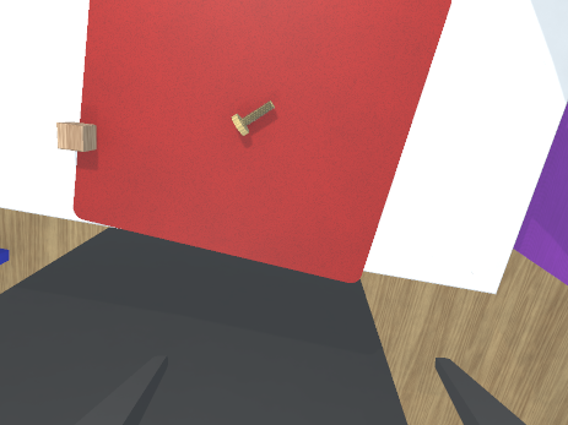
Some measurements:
camera depth of the bolt near column 250, row 118 = 0.38 metres.
the block near column 76, row 136 depth value = 0.39 metres.
foreground pick, the point at column 174, row 392 vs the point at column 153, row 139 = The point at column 153, row 139.
farther one between the point at column 387, row 0 and the point at column 525, row 387 = The point at column 525, row 387.
